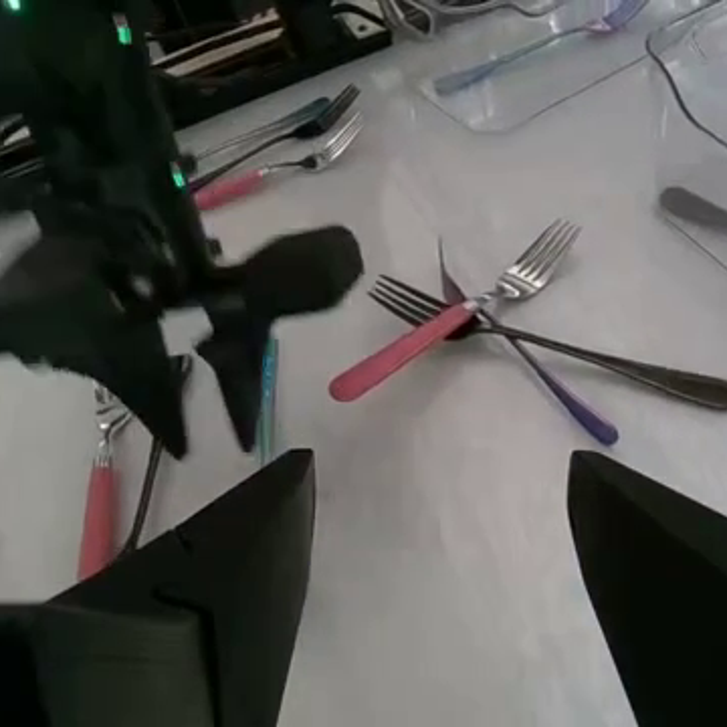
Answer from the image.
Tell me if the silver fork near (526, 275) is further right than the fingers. Yes
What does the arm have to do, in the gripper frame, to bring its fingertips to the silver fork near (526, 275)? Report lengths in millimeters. Right: 81mm; down: 38mm; forward: 323mm
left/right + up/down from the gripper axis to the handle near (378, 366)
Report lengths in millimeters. Left: 14mm; down: 73mm
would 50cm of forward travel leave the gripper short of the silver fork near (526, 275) No
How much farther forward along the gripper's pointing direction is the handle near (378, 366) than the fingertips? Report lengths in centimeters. 24.7cm
